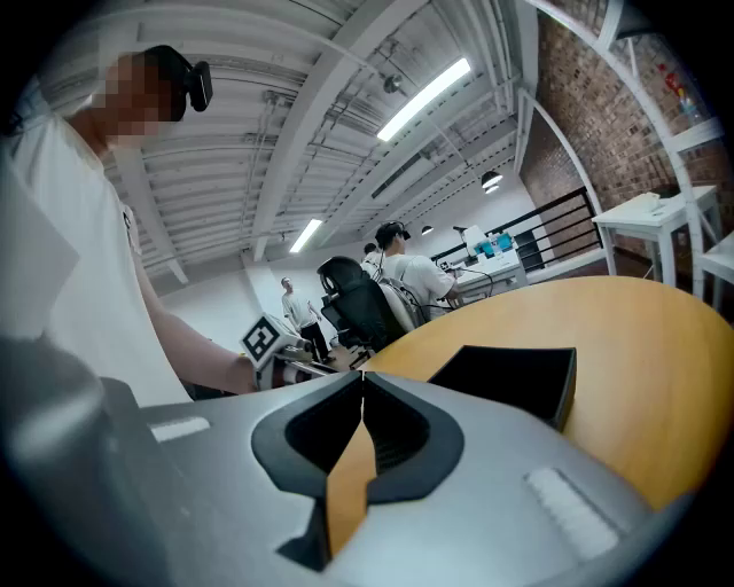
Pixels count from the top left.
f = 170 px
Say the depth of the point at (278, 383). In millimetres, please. 207 millimetres.
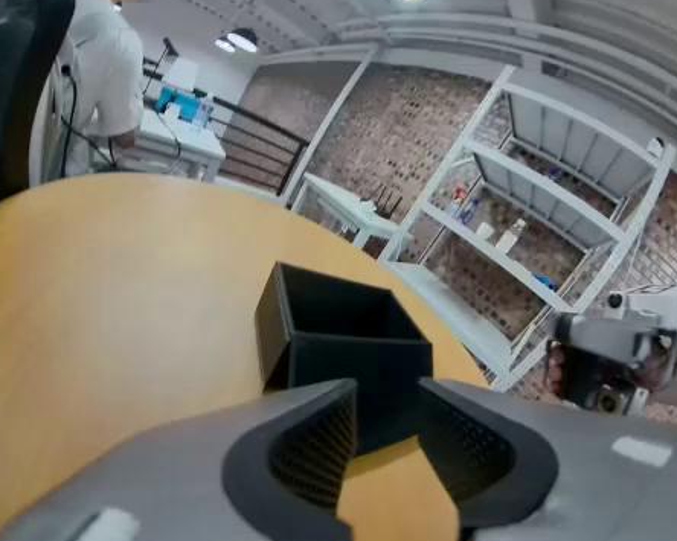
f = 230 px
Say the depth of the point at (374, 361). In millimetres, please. 229 millimetres.
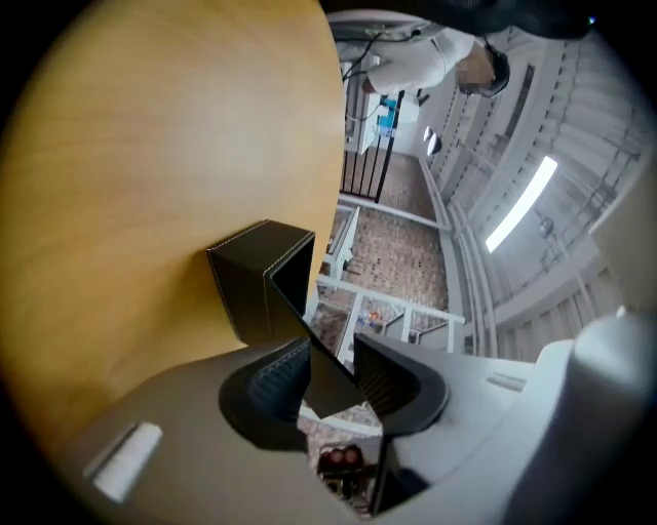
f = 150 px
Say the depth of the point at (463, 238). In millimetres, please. 2203 millimetres.
